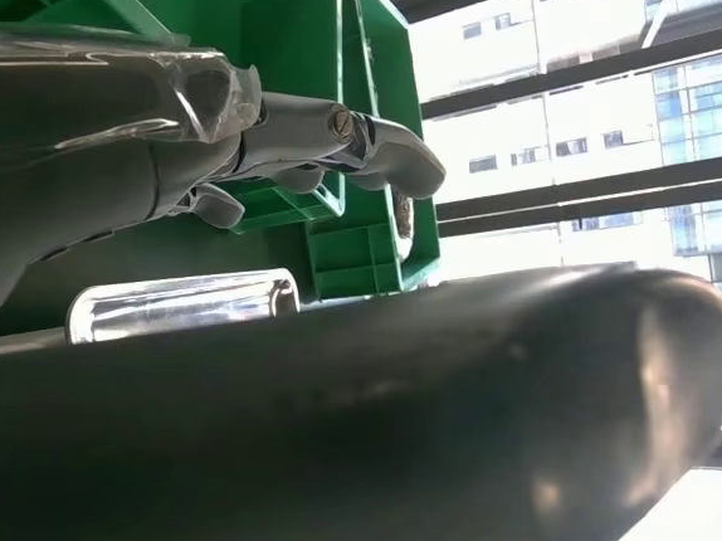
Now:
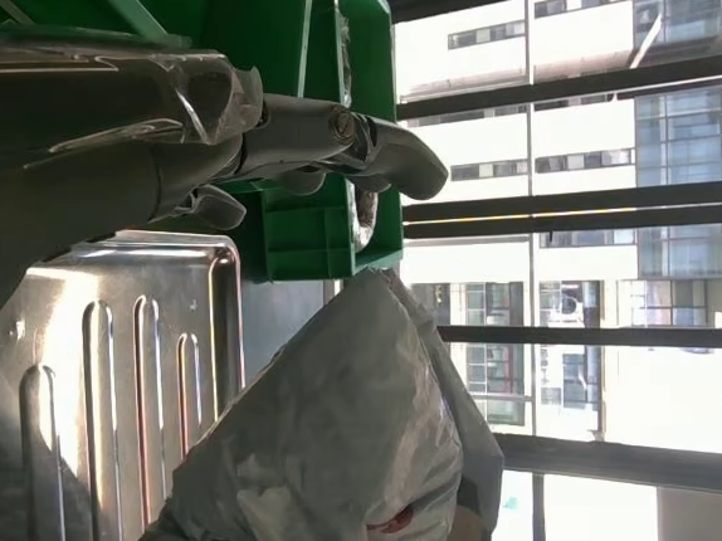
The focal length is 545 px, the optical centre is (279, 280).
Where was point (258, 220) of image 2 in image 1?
[303, 243]
